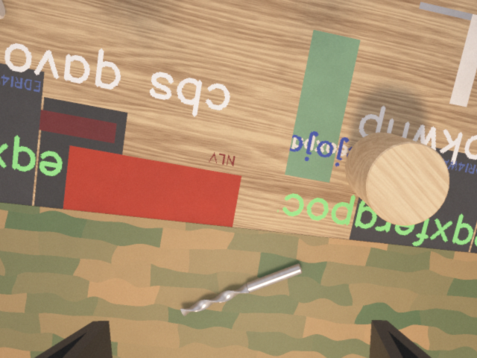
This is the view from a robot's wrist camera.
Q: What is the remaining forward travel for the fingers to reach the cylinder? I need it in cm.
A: Around 11.9 centimetres
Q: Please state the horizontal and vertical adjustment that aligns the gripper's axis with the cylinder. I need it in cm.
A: Right by 7.3 centimetres and up by 1.8 centimetres
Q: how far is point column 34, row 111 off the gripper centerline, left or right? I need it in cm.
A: Left by 13.5 centimetres
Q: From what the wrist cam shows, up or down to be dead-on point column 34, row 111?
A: Up
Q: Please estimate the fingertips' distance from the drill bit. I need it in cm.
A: Around 17.3 centimetres
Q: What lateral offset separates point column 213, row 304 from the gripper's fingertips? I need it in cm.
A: Left by 3.4 centimetres
